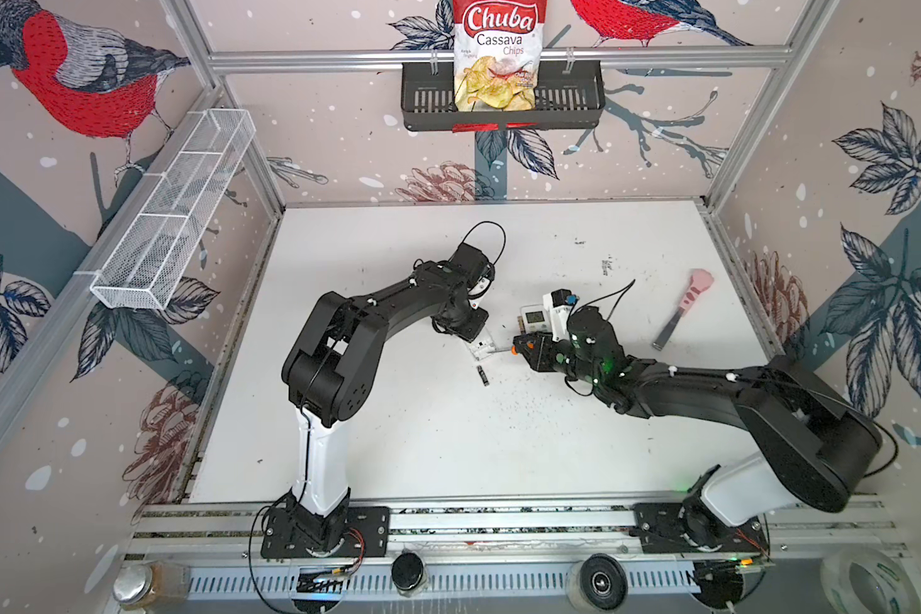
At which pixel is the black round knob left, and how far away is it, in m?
(408, 574), 0.623 m
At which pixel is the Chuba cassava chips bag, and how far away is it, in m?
(497, 25), 0.843 m
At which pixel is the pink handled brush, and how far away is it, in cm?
(702, 280), 104.2 cm
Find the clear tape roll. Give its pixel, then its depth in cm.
(879, 591), 70.1 cm
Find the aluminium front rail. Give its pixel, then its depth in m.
(457, 551), 0.734 m
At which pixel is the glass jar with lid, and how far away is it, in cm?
(136, 584), 61.1 cm
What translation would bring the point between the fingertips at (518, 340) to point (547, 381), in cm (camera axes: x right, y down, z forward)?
6.2, 8.9, 2.8
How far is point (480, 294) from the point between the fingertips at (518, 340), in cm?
12.4
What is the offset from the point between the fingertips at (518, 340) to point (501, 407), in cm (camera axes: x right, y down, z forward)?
-3.2, 13.1, -0.4
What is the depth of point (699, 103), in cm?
106.5
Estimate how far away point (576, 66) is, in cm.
93.5
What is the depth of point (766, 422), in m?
0.455
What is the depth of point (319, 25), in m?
0.923
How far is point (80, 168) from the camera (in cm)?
68.3
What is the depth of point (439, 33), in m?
0.944
